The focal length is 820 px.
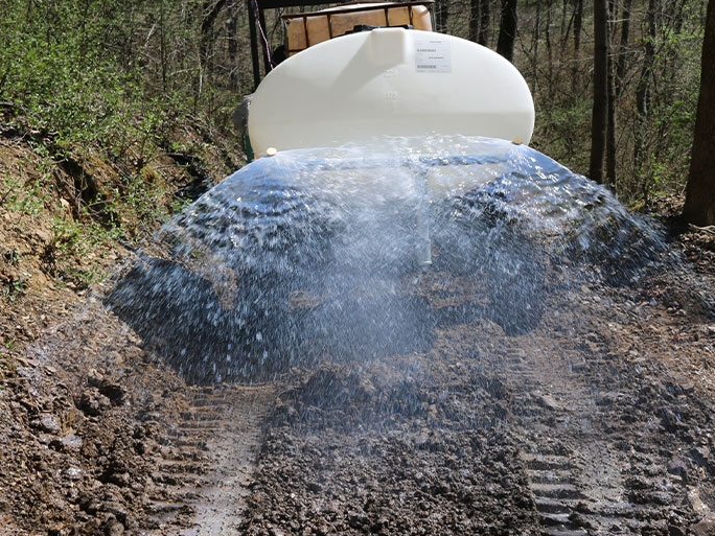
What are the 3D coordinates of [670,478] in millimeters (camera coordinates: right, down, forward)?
(1446, 967, 3804)

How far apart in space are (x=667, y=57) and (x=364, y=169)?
7.87m

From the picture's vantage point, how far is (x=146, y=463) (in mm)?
4115

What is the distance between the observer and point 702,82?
681 centimetres

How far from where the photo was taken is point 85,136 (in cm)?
649

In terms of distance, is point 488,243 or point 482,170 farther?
point 488,243

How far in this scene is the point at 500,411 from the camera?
442 centimetres

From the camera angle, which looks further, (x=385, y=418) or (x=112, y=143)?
(x=112, y=143)

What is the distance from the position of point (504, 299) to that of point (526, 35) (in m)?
27.7

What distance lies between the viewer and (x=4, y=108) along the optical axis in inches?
252

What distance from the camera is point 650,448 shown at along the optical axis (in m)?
4.03

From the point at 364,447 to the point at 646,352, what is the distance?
1.98 m

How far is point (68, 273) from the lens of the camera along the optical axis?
18.4ft

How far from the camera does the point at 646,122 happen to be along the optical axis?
12.3m

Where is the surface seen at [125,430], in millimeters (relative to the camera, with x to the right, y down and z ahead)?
(-1194, 838, 4387)

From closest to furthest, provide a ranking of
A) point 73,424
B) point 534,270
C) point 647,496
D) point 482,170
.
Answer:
point 647,496
point 73,424
point 482,170
point 534,270

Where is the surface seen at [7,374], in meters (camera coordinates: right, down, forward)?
(-1.79, 0.54, 4.37)

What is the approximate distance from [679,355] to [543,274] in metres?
1.73

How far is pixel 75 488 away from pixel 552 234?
4.56 metres

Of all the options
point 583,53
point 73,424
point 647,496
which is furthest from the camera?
point 583,53

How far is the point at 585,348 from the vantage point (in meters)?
5.19

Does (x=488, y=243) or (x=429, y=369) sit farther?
(x=488, y=243)

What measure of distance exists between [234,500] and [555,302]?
311 centimetres
